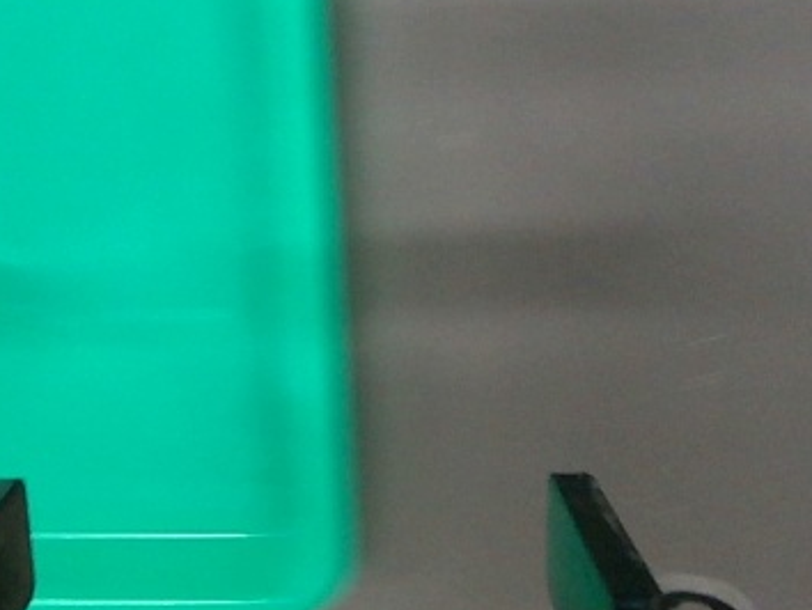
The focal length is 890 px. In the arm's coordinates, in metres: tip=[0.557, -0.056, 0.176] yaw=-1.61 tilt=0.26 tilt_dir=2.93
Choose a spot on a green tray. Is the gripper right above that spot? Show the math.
Green tray: at (37, 8)
Spot straight below the gripper: (343, 199)
Error right in the image ≈ -0.106 m
Error up in the image ≈ 0.073 m
Image right, in the arm's axes = (cos(yaw), sin(yaw)) = (cos(-1.61), sin(-1.61)) = (-0.039, -0.999)
Image up, in the arm's axes = (-sin(yaw), cos(yaw)) = (0.999, -0.039)
Move = error right · image right + error up · image up = -0.106 · (-0.039, -0.999) + 0.073 · (0.999, -0.039) = (0.077, 0.103) m
New position = tip + move = (0.557, -0.056) + (0.077, 0.103) = (0.634, 0.047) m
Distance to move = √(0.077² + 0.103²) = 0.129 m
Lined up (within 0.02 m)? 0.129 ≥ 0.02, so no
